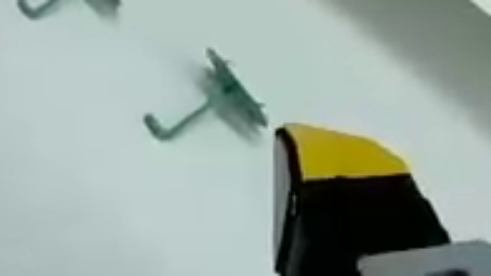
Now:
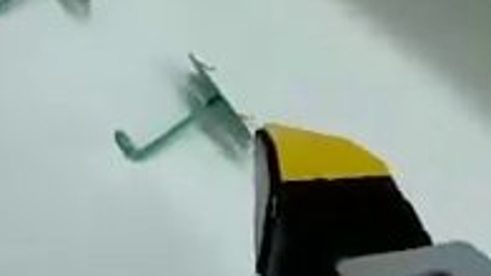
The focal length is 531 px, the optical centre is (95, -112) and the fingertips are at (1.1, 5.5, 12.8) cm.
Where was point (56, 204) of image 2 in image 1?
[95, 179]
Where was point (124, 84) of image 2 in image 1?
[150, 76]
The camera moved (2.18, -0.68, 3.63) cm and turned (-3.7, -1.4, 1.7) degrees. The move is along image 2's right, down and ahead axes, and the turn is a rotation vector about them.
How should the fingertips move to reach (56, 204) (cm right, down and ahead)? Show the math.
In image 1: (95, 179)
Lens distortion: too large to triangulate
Depth ≈ 16.4 cm
Right of the camera ≈ -1.4 cm
Down from the camera ≈ 11.2 cm
Offset = (right, down, depth) - fingertips = (-1.4, 11.2, 16.4) - (1.1, 5.5, 12.8) = (-2.5, 5.7, 3.6) cm
Between the fingers? no
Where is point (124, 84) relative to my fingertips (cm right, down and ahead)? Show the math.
In image 1: (150, 76)
Lens distortion: small
Corrected for the turn = (150, 76) rotated by (3.7, 1.4, -1.7) degrees = (167, 37)
Parallax in y = 37 - 84 = -47 px
Pixels from centre = 37 - (-112) = 149 px
Depth = (focal length · move down - pixels from centre · move ahead) / parallax = (531 · (-0.68) - 149 · 3.63) / (-47) = (-361.08 - 540.87) / (-47) = -901.95 / (-47) = 19.2 cm
Right of the camera ≈ 1.1 cm
Down from the camera ≈ 7.4 cm
Offset = (right, down, depth) - fingertips = (1.1, 7.4, 19.2) - (1.1, 5.5, 12.8) = (0.0, 1.9, 6.4) cm
Between the fingers? no
